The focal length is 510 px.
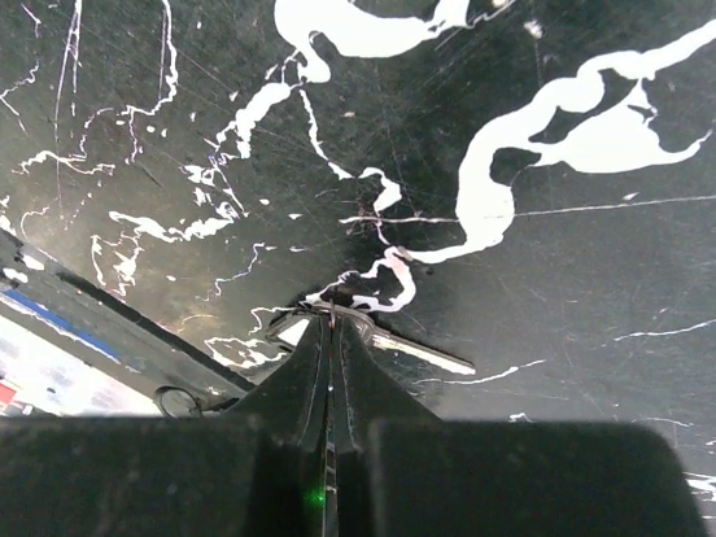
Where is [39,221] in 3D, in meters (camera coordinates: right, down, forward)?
(-0.119, -0.018, 0.183)

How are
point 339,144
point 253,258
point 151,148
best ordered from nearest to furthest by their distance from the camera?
point 339,144, point 151,148, point 253,258

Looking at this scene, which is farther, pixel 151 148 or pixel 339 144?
pixel 151 148

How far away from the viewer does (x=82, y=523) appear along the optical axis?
2.9 centimetres

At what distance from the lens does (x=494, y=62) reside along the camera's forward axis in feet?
0.258

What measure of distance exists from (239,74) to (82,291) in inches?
7.53

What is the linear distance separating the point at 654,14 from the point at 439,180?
1.77 inches

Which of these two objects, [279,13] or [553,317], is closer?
[279,13]

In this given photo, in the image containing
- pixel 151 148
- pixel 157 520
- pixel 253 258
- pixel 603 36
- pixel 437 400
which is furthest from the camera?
pixel 437 400

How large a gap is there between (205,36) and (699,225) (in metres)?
0.095

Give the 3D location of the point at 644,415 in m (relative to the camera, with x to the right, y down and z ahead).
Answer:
(0.082, 0.042, 0.148)

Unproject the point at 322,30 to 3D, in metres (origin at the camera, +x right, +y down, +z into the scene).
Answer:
(-0.006, -0.040, 0.084)

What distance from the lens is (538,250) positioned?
0.108 meters

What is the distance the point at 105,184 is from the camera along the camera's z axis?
14.7 cm

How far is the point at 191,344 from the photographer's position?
0.233 meters

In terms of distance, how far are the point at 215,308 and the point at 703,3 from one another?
16.7 cm

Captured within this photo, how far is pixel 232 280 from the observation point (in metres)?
0.168

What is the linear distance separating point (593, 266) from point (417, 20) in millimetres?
62

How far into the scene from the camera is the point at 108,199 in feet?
0.500

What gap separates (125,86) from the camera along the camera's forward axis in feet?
0.361

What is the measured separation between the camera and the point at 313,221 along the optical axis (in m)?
0.127

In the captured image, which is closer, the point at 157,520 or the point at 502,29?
the point at 157,520

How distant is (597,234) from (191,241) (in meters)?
0.113
